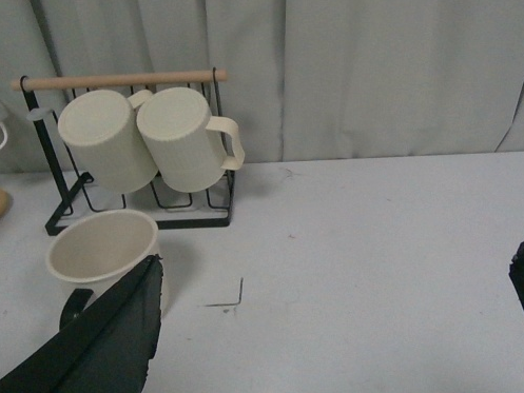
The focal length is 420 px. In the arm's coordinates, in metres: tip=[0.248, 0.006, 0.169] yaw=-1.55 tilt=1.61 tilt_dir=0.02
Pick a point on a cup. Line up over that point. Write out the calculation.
Cup: at (178, 129)
Where the gripper would land: below the image
Error right in the image ≈ -0.118 m
Error up in the image ≈ 0.306 m
Image right, in the arm's axes = (cos(yaw), sin(yaw)) = (cos(-1.55), sin(-1.55)) = (0.021, -1.000)
Image up, in the arm's axes = (-sin(yaw), cos(yaw)) = (1.000, 0.021)
Move = error right · image right + error up · image up = -0.118 · (0.021, -1.000) + 0.306 · (1.000, 0.021) = (0.304, 0.124) m
Target = tip + move = (0.248, 0.006) + (0.304, 0.124) = (0.552, 0.130) m
Length of the move = √(0.304² + 0.124²) = 0.328 m
Lined up to begin with (within 0.02 m)? 0.328 ≥ 0.02, so no
